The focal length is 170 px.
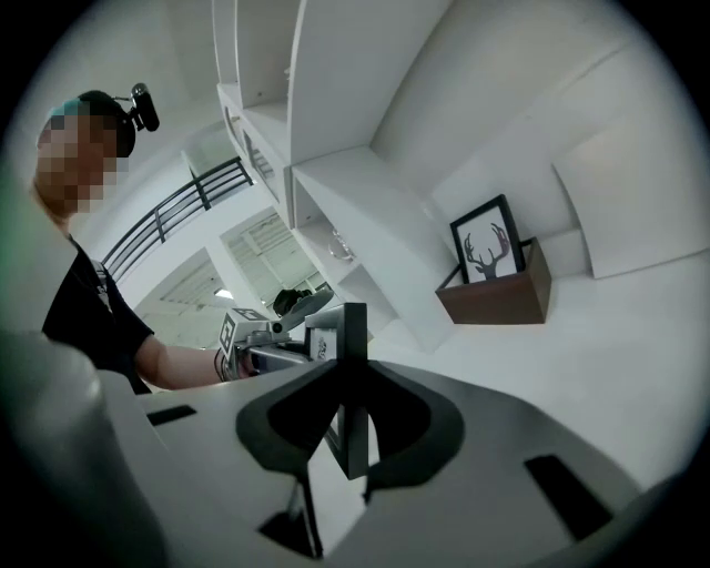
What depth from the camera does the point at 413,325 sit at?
32.9 centimetres

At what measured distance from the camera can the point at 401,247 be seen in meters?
0.351

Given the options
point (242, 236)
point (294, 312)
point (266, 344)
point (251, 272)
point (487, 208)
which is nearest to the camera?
point (266, 344)

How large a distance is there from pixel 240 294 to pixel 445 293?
1988mm

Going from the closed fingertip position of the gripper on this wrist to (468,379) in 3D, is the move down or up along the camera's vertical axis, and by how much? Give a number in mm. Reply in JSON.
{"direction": "down", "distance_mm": 100}

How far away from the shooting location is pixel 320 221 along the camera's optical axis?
59.1 centimetres

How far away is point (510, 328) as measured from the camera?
224 mm

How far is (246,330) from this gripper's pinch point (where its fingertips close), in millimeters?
202

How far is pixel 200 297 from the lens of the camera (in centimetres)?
269.8

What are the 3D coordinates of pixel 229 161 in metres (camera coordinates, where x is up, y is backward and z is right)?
(1.910, -1.944, -2.019)

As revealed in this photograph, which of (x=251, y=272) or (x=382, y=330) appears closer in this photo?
(x=382, y=330)

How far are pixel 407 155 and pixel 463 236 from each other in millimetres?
242

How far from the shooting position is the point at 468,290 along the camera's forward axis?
277 millimetres

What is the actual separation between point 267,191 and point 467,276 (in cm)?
69.8

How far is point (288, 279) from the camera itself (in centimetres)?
429.5

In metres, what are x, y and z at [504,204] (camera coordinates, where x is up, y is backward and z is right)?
(0.141, -0.233, 0.271)

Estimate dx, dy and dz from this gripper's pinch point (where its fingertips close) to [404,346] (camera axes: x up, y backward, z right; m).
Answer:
(-0.119, -0.312, 0.134)

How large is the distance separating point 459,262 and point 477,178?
0.641ft

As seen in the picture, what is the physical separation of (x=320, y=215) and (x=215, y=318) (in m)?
4.228

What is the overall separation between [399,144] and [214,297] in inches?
160.68

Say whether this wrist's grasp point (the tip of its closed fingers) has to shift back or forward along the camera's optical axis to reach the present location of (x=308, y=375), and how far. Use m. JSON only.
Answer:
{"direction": "back", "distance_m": 0.030}

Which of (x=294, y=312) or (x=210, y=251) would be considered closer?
(x=294, y=312)

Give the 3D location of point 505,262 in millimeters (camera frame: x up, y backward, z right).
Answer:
(37, -258, 284)

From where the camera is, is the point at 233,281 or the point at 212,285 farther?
the point at 212,285

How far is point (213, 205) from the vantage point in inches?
74.48

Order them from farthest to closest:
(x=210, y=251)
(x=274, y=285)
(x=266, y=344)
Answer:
(x=274, y=285)
(x=210, y=251)
(x=266, y=344)

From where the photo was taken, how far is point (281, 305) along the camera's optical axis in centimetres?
132.7
